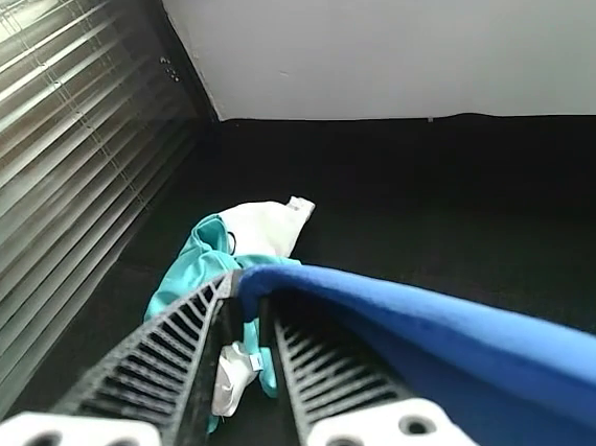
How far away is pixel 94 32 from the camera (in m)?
0.649

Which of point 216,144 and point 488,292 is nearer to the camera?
point 488,292

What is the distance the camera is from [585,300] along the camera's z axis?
17.54 inches

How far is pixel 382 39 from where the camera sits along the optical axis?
640 millimetres

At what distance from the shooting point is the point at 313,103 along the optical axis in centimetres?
77.0

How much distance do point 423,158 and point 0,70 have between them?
1.764 ft

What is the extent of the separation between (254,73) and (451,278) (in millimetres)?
462

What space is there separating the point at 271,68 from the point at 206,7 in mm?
131

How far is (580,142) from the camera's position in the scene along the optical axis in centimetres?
60.1

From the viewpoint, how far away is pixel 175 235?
69.0 centimetres

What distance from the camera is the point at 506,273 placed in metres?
0.489

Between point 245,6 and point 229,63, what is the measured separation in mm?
112

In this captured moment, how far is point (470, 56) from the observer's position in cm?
61.3

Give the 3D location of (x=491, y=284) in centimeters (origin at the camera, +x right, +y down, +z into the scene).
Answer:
(19.1, 6.1, 48.3)

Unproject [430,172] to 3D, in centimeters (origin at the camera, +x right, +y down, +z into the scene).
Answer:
(17.5, -6.7, 63.7)

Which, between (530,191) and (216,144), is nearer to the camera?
(530,191)

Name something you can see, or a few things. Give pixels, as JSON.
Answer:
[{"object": "blue shirt", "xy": [456, 341]}]
